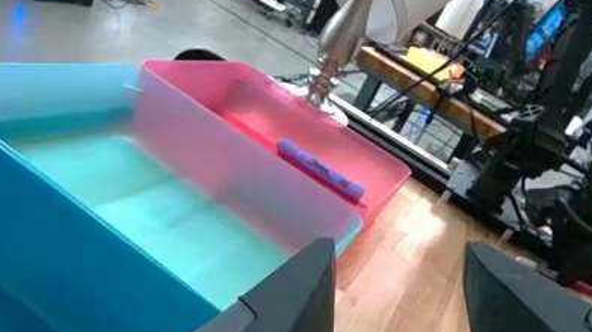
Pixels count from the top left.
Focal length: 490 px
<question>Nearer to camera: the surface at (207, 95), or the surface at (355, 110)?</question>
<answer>surface at (207, 95)</answer>
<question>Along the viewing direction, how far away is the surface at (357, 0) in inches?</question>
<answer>25.1</answer>
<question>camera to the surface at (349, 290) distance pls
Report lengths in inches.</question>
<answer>16.3</answer>
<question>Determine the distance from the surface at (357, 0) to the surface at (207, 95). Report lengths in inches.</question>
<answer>9.1</answer>
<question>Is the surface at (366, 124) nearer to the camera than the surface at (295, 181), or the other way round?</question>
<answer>surface at (295, 181)</answer>
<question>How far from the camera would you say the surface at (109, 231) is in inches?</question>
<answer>9.8</answer>
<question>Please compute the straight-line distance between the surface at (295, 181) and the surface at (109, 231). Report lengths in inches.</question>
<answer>7.2</answer>
